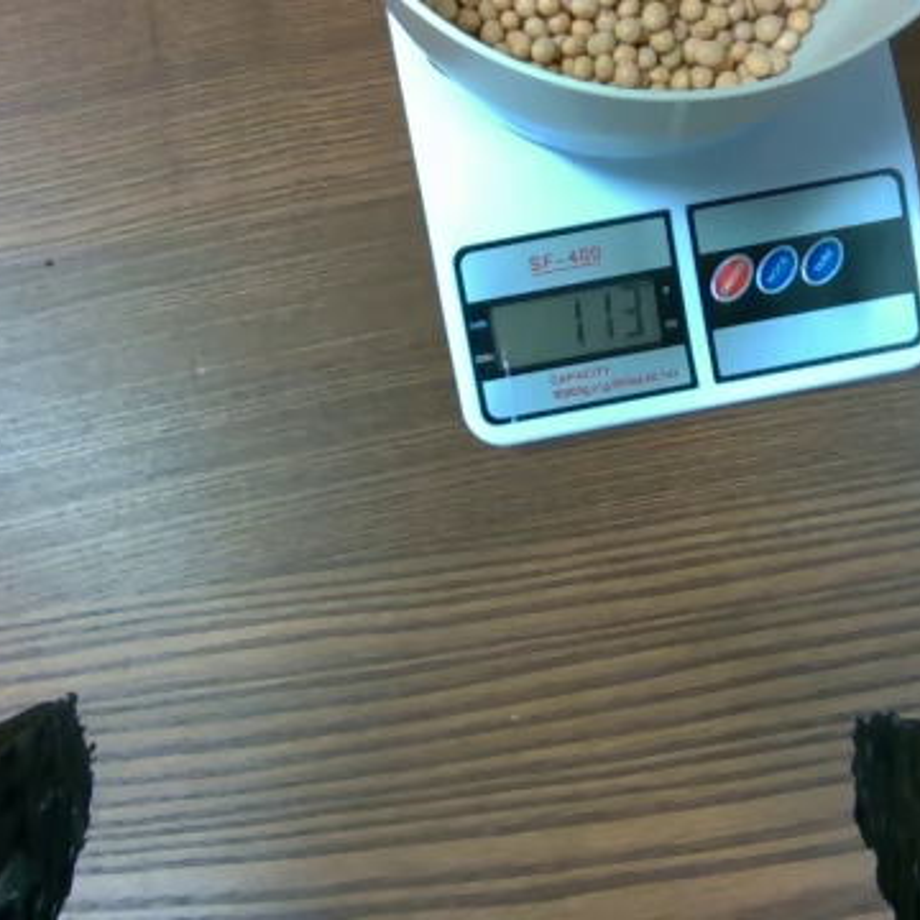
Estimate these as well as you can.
horizontal and vertical end effector correction for the white scale at 698,282 (centimeters) = right: 6, up: 1
the white scale at 698,282 depth from viewpoint (centimeters) = 26
